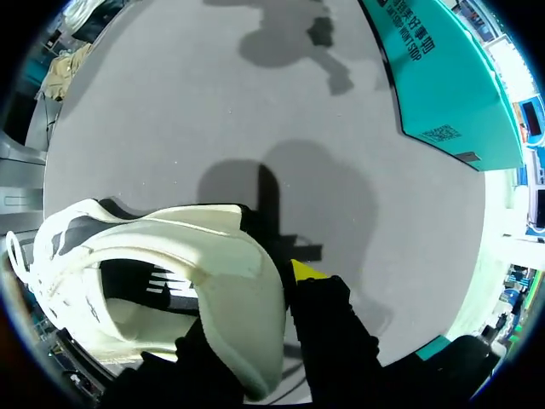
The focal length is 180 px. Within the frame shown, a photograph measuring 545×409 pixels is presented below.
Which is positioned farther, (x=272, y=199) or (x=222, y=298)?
(x=272, y=199)

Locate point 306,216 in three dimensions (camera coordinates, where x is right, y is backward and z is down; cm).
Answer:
(2.6, -15.8, 1.8)

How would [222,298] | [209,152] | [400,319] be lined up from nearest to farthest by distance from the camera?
1. [222,298]
2. [209,152]
3. [400,319]

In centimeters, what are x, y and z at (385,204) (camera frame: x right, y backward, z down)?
(11.4, -16.5, 0.8)

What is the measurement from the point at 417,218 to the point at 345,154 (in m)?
0.127

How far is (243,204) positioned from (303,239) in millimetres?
62

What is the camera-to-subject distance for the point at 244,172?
153 mm

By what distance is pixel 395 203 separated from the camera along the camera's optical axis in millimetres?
167

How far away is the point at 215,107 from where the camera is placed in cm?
15.0

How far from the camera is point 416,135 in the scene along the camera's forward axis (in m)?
0.159

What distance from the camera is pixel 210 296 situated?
0.214 ft

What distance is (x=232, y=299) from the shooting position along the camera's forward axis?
0.219 feet

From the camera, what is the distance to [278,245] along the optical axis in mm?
156

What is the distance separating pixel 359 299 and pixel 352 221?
95 mm

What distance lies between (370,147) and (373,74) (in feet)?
0.353

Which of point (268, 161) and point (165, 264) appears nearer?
point (165, 264)

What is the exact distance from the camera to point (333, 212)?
0.525 feet

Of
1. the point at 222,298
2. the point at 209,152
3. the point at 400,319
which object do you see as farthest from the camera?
the point at 400,319

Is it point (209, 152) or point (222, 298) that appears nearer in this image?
point (222, 298)

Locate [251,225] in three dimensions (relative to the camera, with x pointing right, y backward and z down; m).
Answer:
(-0.021, -0.154, 0.025)

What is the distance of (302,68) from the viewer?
0.517 ft

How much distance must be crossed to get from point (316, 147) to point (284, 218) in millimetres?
70

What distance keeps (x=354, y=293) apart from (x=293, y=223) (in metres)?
0.108
